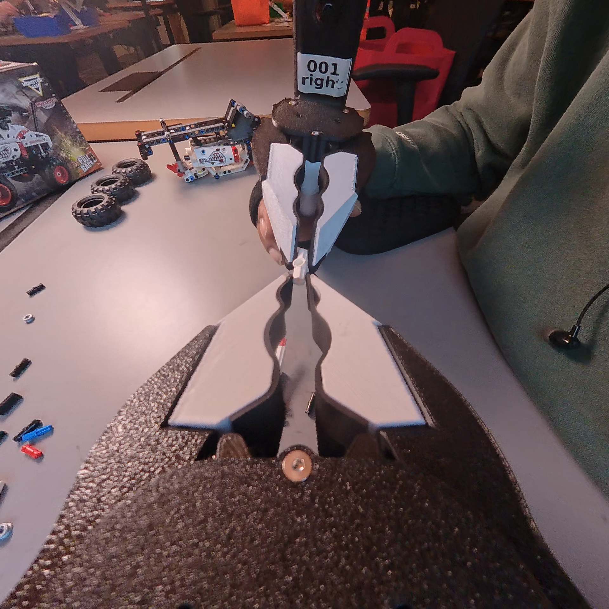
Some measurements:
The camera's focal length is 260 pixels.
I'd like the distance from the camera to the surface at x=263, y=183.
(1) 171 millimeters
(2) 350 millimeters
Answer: (1)
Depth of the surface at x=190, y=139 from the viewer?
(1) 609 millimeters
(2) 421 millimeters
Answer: (2)
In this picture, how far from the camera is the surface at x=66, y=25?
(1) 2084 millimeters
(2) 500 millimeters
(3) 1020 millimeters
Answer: (1)
